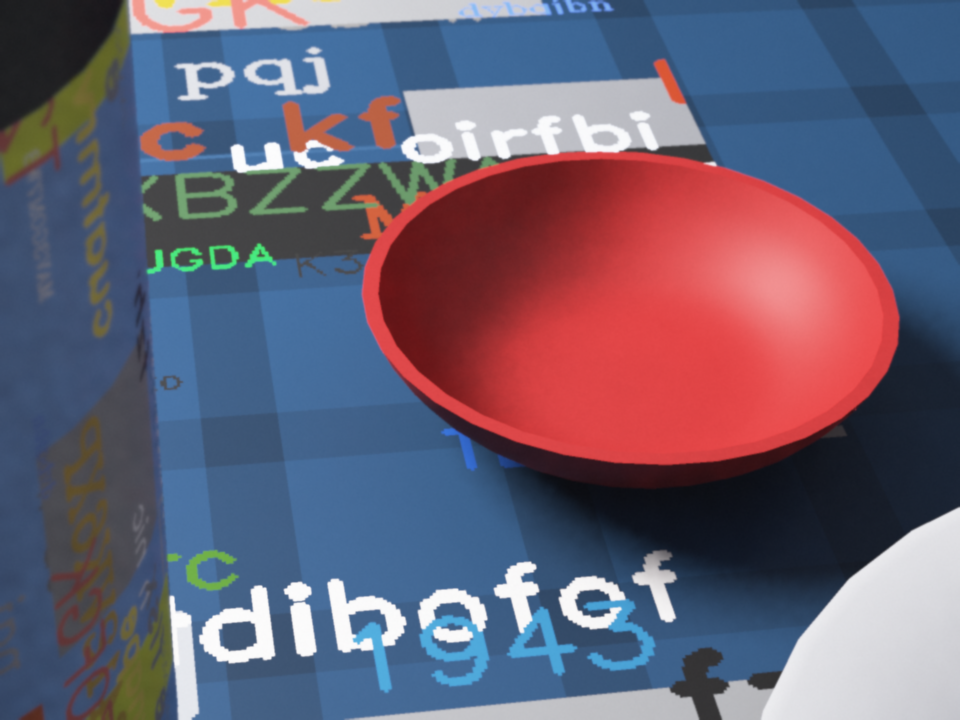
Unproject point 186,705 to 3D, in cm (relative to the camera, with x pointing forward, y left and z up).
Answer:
(34.3, 4.8, -5.7)

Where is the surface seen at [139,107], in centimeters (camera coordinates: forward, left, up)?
(49.3, 8.0, 5.9)

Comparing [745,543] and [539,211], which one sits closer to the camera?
[745,543]

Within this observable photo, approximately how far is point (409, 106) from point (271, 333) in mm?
96

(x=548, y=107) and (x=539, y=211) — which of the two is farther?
(x=548, y=107)

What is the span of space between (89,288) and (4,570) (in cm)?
3.0

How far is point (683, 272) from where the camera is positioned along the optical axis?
43.5 cm

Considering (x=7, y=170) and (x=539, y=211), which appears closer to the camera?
(x=7, y=170)

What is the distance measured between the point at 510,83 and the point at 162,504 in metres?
0.27

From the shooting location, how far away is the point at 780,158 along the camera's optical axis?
1.595 ft

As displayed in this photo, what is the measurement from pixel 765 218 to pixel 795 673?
0.418 ft

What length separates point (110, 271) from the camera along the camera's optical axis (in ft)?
0.70

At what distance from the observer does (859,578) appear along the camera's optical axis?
0.35 metres

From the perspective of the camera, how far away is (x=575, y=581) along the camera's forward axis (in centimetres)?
37.0

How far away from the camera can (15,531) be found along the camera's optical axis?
212mm

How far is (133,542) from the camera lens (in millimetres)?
237

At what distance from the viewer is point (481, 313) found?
42.3 centimetres
